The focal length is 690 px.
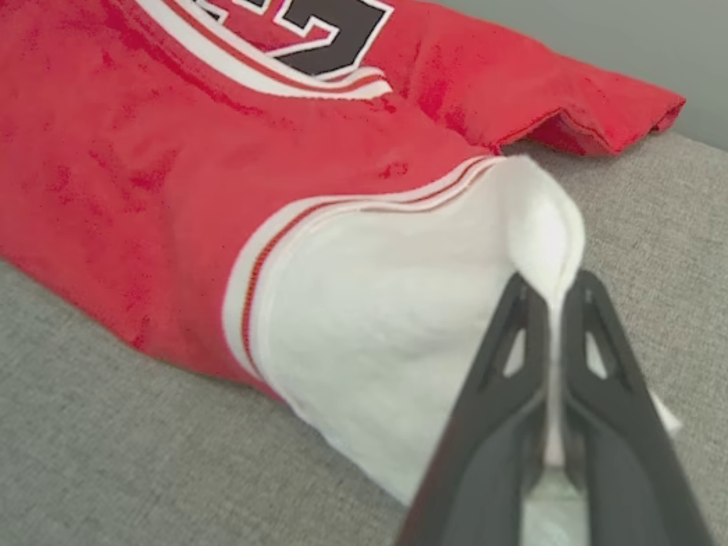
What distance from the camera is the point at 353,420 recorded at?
0.159 metres

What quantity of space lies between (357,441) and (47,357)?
10.8 centimetres

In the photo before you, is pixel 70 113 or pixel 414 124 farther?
pixel 70 113

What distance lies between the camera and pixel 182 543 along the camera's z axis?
0.621 feet

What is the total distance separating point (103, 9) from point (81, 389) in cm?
15.8

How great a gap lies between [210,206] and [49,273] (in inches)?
2.26

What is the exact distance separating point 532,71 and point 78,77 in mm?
166

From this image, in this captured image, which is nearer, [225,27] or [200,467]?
[200,467]

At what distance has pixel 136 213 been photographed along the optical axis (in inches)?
9.31

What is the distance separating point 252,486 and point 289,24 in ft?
0.576

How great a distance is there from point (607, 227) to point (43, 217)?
18.6cm

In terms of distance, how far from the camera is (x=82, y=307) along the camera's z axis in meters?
0.230

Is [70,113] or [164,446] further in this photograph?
[70,113]

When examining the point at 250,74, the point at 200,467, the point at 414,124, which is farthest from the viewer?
the point at 250,74

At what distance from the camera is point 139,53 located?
28.1 cm

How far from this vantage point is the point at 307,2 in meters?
0.283

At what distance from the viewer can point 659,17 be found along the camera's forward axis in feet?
1.327

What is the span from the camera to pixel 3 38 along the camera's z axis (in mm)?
287

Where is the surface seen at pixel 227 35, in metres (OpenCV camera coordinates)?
(-0.052, -0.092, 0.277)

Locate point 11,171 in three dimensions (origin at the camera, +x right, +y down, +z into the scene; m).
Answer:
(-0.114, -0.034, 0.254)

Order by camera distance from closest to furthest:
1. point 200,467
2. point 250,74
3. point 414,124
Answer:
point 200,467, point 414,124, point 250,74

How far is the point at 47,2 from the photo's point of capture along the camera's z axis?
29.4 centimetres

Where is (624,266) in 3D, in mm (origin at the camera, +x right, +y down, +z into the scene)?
(89, -2, 224)
